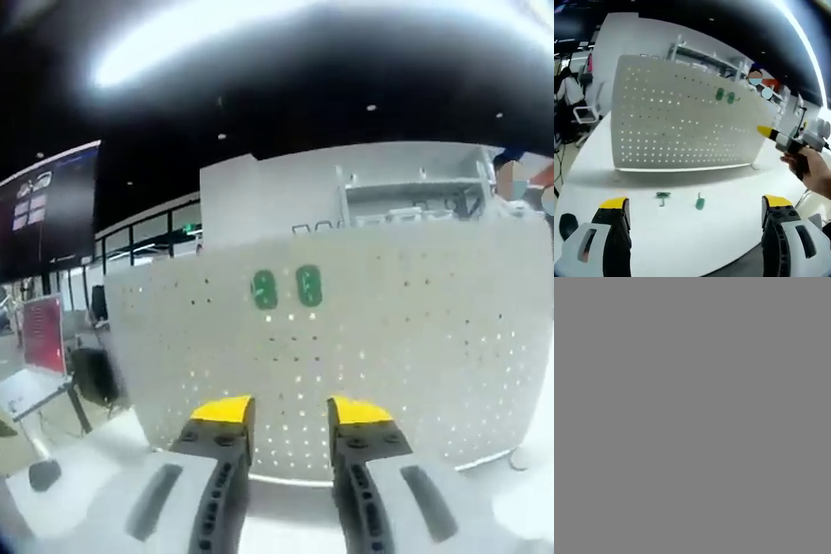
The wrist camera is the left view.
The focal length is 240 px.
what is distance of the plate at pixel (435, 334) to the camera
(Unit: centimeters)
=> 22.3 cm
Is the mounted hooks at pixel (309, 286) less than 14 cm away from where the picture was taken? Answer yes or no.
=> no
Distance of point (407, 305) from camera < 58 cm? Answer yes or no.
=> yes
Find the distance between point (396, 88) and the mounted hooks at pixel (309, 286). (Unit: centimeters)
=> 247.3 cm
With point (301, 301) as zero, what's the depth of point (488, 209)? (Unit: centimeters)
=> 139.7 cm
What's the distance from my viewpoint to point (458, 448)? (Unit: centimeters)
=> 20.9 cm
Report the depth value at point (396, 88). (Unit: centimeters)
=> 158.7 cm
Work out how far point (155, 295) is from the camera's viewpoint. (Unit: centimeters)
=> 32.5 cm
